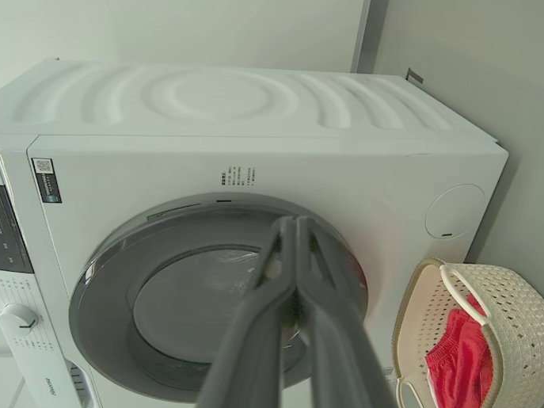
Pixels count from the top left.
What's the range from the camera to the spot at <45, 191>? about 51.1 cm
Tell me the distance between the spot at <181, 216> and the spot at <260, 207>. about 10.3 cm
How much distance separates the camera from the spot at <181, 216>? about 50.3 cm
